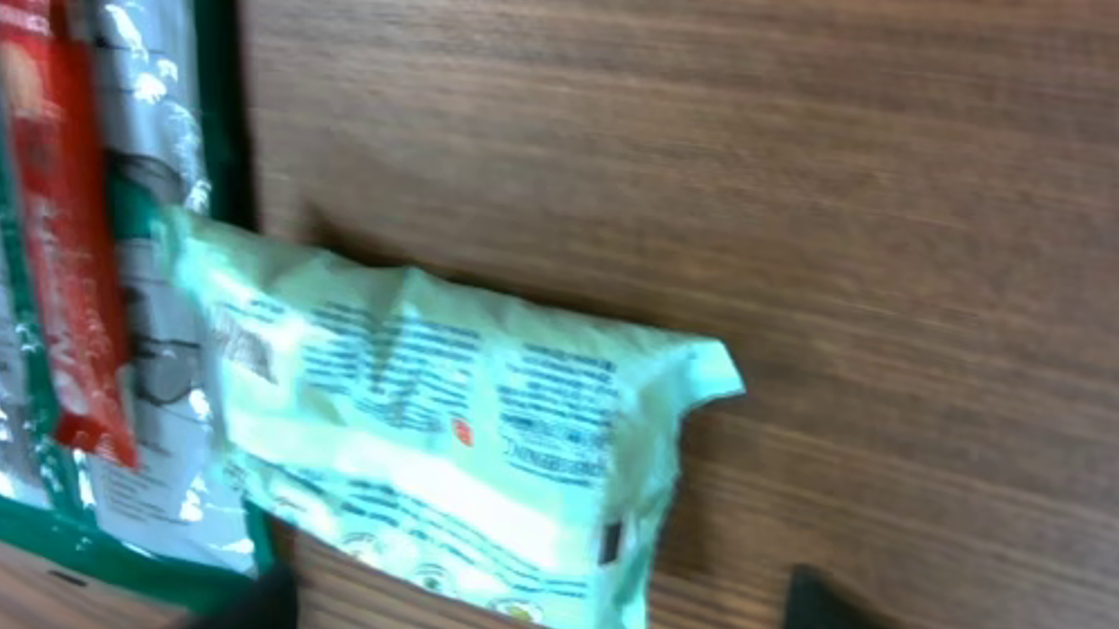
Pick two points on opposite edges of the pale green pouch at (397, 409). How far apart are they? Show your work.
Physical span ≈ 10.3 cm
Edge pixels: (211, 351), (670, 496)
Span in the image = √((670 - 211)² + (496 - 351)²) = 481 px
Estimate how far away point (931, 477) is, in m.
0.144
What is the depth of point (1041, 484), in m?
0.137
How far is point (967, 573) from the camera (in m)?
0.148
